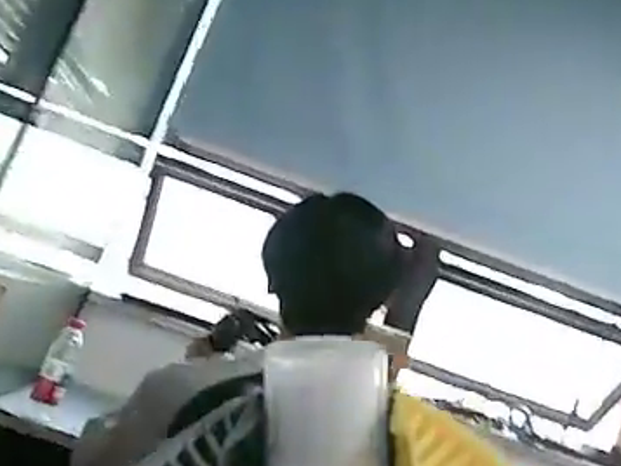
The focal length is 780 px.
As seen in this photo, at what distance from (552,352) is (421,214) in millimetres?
547

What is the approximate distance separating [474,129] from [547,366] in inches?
27.62

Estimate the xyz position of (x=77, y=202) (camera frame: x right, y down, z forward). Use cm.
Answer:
(-45.2, -5.9, 155.7)

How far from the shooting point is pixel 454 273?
2.157 m

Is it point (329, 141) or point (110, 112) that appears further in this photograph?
point (329, 141)

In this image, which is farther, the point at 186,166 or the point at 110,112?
the point at 186,166

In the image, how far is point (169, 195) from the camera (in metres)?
2.177

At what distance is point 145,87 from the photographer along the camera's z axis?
1.703 meters

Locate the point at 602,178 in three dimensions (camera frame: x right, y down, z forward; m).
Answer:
(0.825, -0.155, 2.180)

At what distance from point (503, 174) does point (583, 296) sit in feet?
1.378

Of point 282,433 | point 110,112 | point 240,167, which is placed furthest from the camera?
point 240,167

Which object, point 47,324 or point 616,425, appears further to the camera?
point 616,425

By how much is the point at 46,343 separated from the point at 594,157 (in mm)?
1512

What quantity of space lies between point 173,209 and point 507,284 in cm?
94.9

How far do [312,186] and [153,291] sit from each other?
517mm

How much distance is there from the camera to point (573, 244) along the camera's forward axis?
2.160 meters

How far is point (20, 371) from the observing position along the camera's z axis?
1620 mm

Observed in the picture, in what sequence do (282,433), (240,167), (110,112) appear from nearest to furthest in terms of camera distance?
(282,433) → (110,112) → (240,167)

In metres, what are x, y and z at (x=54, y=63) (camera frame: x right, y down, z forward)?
(-0.398, -0.264, 1.259)

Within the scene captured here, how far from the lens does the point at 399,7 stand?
86.44 inches

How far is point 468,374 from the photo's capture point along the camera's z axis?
2.174m

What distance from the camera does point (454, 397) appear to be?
85.45 inches

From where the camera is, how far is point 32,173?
131.0 centimetres
